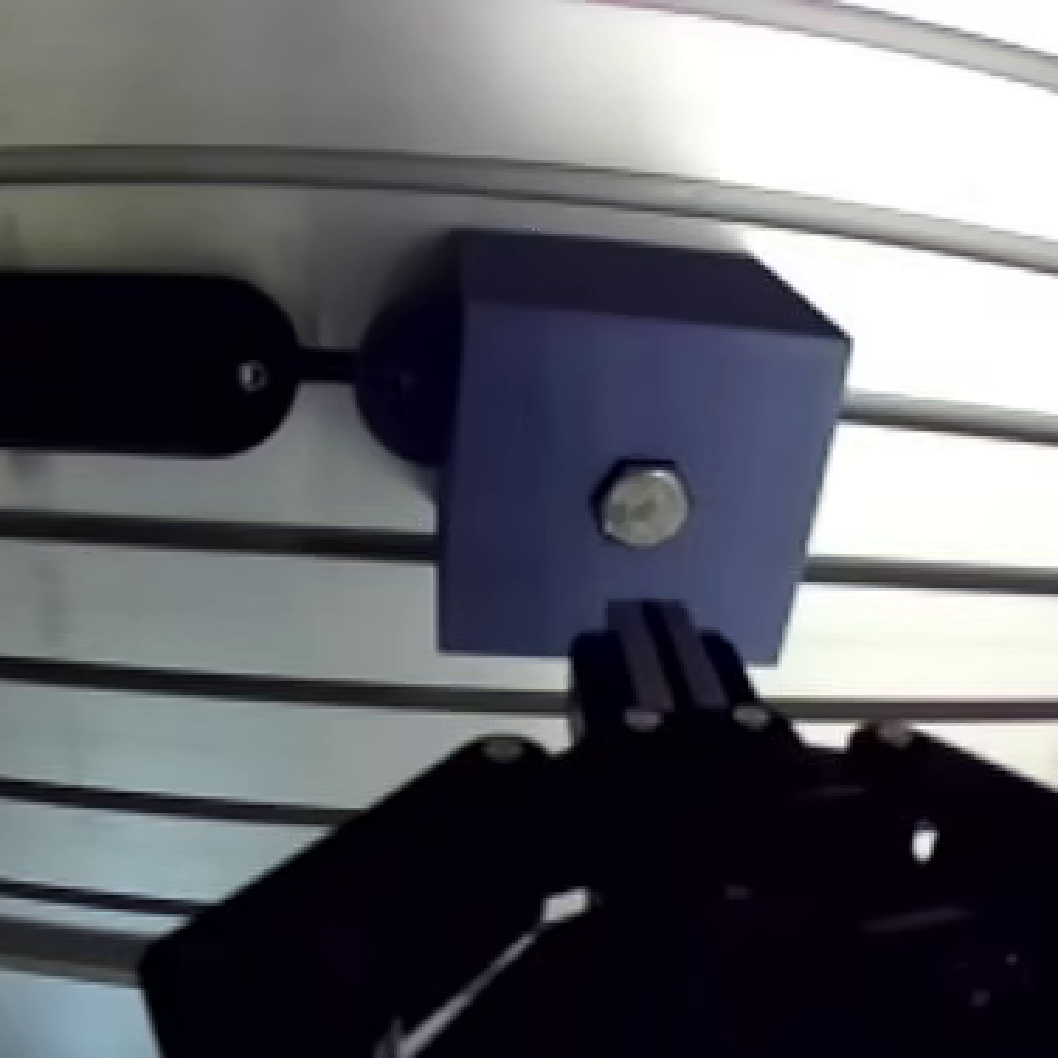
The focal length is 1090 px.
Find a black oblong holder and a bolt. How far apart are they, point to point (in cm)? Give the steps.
Black oblong holder: at (77, 361), depth ≈ 25.2 cm
Bolt: at (642, 505), depth ≈ 20.6 cm
Offset across the image ≈ 13.4 cm
Depth offset = 25.2 - 20.6 = 4.6 cm
Distance = sqrt(offset across the image^2 + depth offset^2) = sqrt(13.4^2 + 4.6^2) = 14.2 cm
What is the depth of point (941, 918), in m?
0.088
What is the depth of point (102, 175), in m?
0.248
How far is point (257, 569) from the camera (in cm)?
29.4
